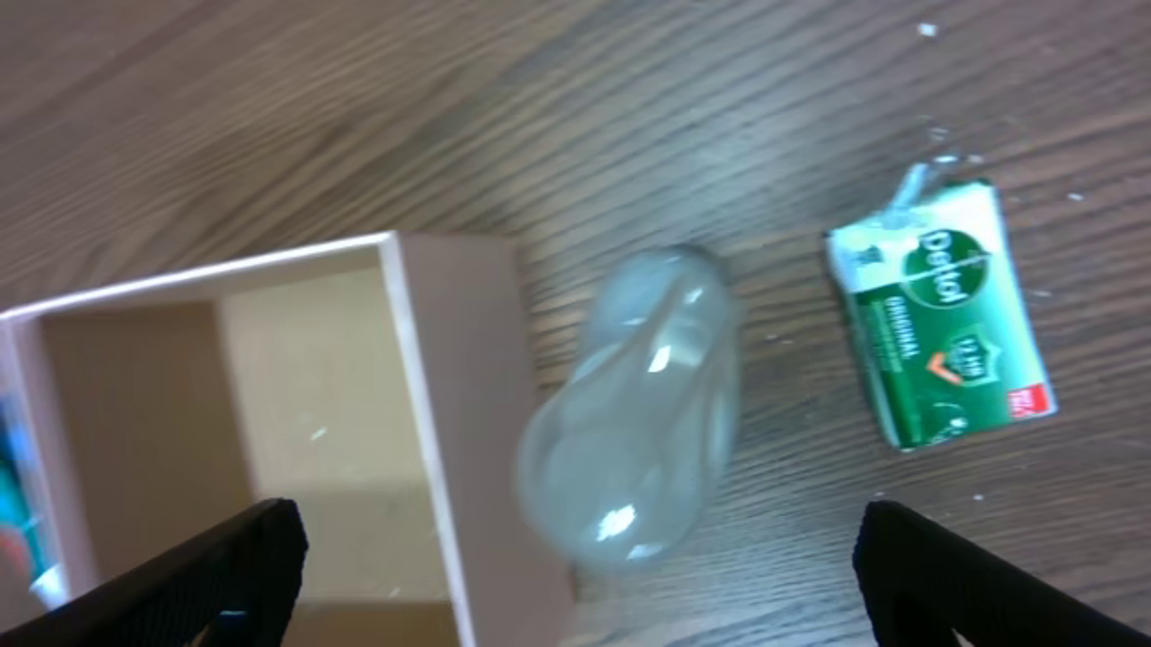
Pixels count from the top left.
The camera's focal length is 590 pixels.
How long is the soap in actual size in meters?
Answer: 0.098
